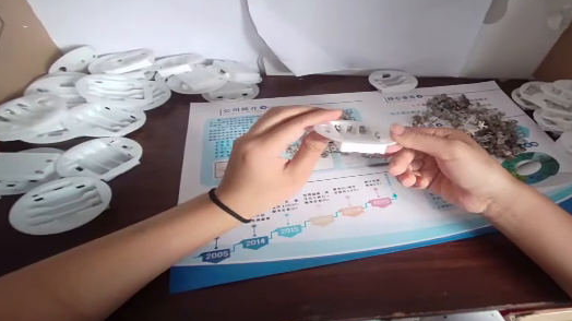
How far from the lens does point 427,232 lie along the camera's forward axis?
298 millimetres

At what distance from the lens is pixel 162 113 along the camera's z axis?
473 mm

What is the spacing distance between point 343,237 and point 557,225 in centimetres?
17.1

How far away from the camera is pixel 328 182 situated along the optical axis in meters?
0.357

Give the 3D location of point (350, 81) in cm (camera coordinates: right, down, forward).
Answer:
(9.7, -15.9, 51.1)

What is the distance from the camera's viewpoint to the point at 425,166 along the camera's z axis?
283mm

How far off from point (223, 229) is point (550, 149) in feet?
1.219

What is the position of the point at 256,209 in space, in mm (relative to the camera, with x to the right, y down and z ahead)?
(-20, 50, 292)

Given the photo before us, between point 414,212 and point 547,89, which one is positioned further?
point 547,89

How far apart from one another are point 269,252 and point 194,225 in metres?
0.066

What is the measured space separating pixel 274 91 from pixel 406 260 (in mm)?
347

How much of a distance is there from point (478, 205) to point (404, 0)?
32.9 cm

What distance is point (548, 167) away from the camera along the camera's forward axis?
336 mm

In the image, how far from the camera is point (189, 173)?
1.259 ft

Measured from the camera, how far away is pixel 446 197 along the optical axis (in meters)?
0.270

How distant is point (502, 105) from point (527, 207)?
26.6cm

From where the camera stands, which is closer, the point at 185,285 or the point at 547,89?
the point at 185,285

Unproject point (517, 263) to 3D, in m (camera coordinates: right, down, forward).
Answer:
(0.200, 0.122, 0.273)

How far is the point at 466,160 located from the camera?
0.767 feet

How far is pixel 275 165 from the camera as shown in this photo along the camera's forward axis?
0.901ft
